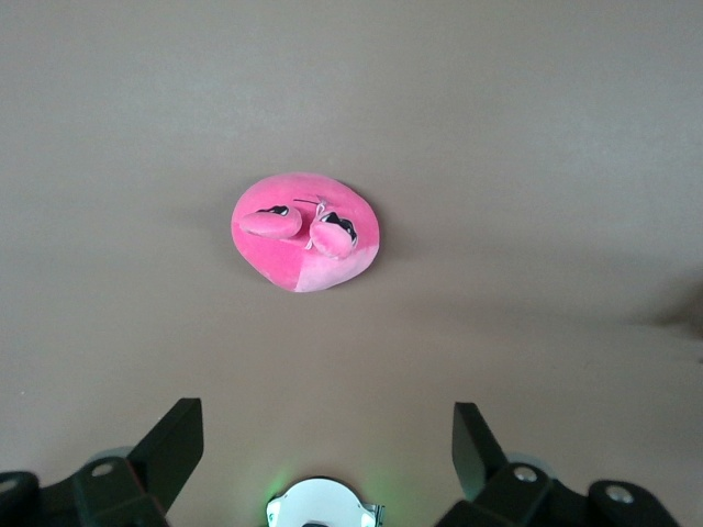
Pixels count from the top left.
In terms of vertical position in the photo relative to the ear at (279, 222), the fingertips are further down.
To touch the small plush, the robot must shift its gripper 4.5 cm to the left, 7.7 cm up and 30.2 cm forward.
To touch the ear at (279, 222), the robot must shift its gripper 6.4 cm to the left, 8.5 cm up and 26.3 cm forward.
